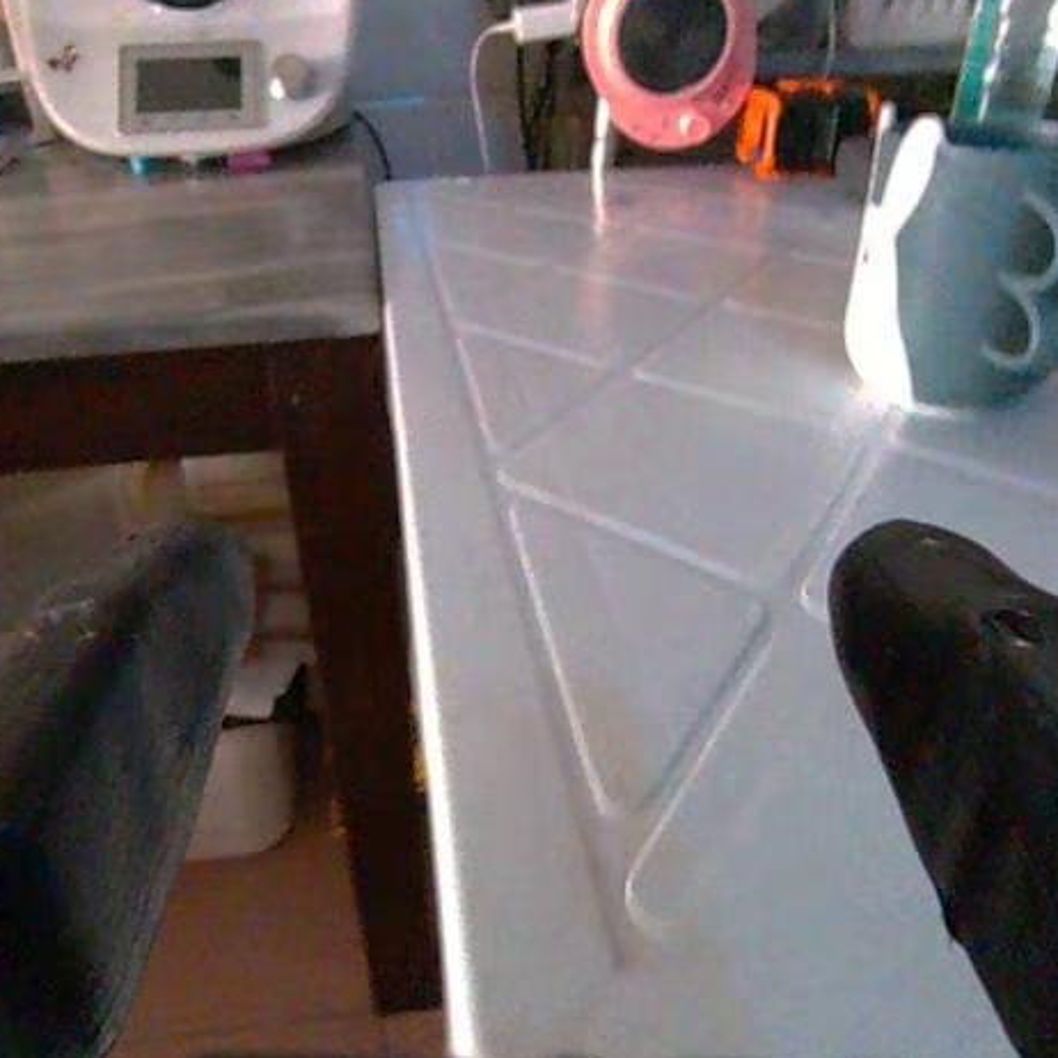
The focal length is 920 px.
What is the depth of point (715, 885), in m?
0.17
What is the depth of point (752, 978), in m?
0.15
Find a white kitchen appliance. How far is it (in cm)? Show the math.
Pixel: (145, 62)
Edges: (19, 65), (349, 65)
Size in pixels = 349 - 19 = 330 px
Actual size ≈ 27.2 cm
Depth = focal length · actual size / size in pixels = 920 · 27.2 / 330 = 75.8 cm
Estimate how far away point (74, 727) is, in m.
0.06
